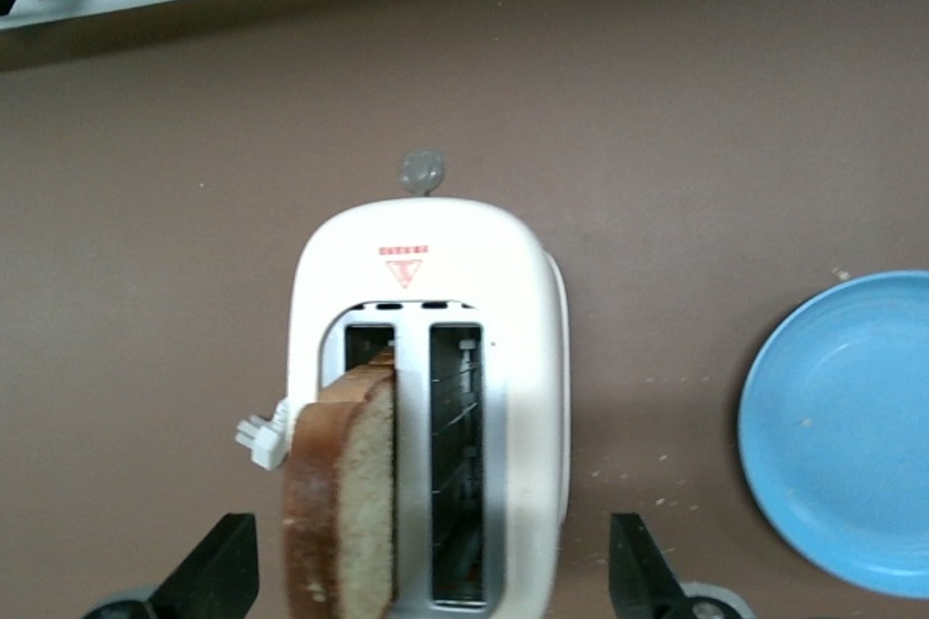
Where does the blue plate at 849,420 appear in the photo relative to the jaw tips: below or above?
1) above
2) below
1

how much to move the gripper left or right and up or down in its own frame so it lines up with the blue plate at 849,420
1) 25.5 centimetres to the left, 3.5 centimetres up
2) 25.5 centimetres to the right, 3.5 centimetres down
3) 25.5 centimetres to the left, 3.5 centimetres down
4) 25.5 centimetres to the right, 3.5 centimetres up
2

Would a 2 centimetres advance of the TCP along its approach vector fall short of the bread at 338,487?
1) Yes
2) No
1

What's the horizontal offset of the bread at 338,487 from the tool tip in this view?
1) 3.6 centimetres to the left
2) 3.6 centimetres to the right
1

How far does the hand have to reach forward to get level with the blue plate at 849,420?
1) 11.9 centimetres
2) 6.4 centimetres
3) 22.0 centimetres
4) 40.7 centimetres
3

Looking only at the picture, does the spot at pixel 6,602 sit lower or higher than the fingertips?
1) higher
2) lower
2

